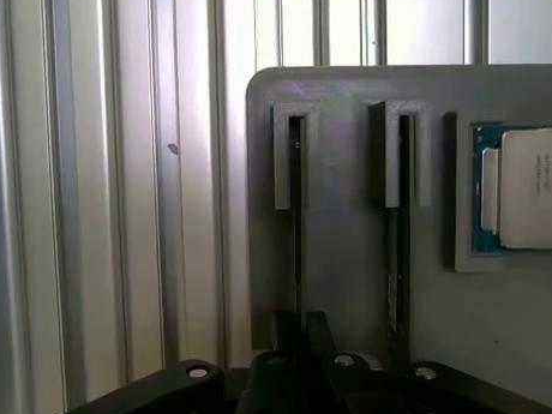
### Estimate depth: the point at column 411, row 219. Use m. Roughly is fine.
0.16 m

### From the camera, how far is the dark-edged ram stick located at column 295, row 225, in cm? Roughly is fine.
17 cm

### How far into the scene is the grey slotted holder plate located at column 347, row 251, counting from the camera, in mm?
178 mm

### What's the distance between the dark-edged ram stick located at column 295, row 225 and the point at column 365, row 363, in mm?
69 mm

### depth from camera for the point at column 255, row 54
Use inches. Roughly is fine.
7 in

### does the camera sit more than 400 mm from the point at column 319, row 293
nope

